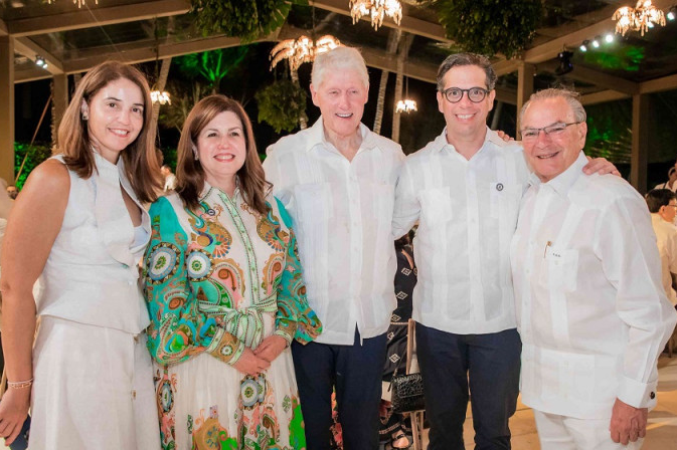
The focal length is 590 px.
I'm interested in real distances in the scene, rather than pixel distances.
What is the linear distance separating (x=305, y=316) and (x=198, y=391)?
49 cm

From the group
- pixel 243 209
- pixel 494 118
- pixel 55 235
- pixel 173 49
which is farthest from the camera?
pixel 494 118

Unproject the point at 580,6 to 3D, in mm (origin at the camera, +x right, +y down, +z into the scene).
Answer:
(3525, -3179, 8507)

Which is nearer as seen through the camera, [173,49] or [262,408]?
[262,408]

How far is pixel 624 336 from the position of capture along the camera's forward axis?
6.38ft

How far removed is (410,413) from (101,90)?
2.46 m

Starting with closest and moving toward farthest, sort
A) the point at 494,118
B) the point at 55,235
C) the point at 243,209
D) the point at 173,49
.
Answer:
the point at 55,235
the point at 243,209
the point at 173,49
the point at 494,118

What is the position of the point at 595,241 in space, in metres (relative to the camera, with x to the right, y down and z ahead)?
(0.85, 0.05, 1.92)

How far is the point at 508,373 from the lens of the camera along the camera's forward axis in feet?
8.03

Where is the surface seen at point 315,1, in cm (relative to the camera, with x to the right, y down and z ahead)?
(-38, -367, 972)

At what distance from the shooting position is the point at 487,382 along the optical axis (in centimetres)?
245

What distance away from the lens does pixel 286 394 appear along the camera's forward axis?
223cm

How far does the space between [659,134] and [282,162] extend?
45.2ft

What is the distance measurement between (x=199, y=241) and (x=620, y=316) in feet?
4.74

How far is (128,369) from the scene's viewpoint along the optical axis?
196cm

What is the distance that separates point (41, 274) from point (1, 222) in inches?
167

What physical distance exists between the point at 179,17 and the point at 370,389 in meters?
9.44

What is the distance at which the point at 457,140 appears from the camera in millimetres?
2519

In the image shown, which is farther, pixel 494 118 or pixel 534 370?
pixel 494 118

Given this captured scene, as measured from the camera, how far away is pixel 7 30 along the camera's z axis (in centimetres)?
825

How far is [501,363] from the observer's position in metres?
2.45

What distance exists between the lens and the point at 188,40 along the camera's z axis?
11844 mm

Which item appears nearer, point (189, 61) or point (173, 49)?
point (173, 49)
